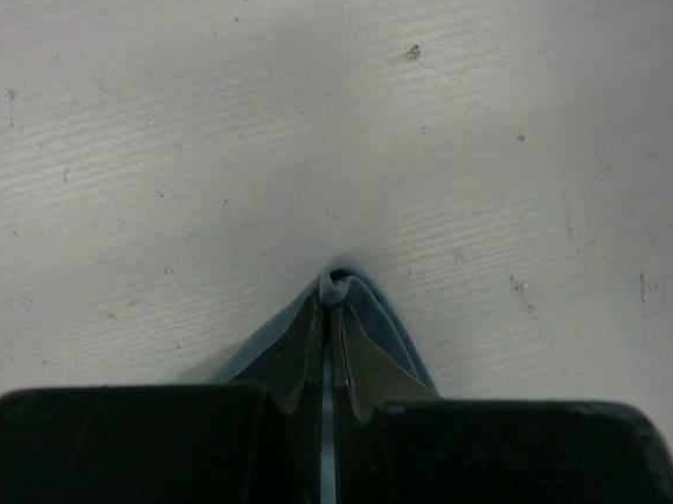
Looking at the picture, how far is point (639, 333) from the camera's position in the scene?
0.16 meters

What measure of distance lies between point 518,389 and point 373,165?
98 millimetres

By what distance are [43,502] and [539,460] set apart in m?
0.03

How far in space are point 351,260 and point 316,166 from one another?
1.27 inches

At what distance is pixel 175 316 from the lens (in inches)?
6.06

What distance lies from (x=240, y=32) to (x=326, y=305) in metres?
0.08

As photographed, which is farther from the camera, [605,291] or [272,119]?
[605,291]

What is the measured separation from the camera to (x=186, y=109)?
0.13 metres

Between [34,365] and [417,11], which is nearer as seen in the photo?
[417,11]

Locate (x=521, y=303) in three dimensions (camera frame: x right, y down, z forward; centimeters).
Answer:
(6.3, 1.8, 15.6)

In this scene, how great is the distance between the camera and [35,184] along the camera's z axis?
0.455 ft

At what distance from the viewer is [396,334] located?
0.15 metres

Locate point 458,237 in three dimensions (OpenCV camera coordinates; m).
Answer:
(0.039, -0.005, 0.148)

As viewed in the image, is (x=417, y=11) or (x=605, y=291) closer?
(x=417, y=11)

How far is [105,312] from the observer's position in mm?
153

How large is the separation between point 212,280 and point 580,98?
12.6cm

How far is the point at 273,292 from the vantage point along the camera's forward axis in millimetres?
152

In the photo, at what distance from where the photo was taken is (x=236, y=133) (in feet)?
0.44

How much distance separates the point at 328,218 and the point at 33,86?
94 mm

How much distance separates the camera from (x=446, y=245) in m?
0.15

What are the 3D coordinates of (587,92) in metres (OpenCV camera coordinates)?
(0.073, -0.047, 0.134)
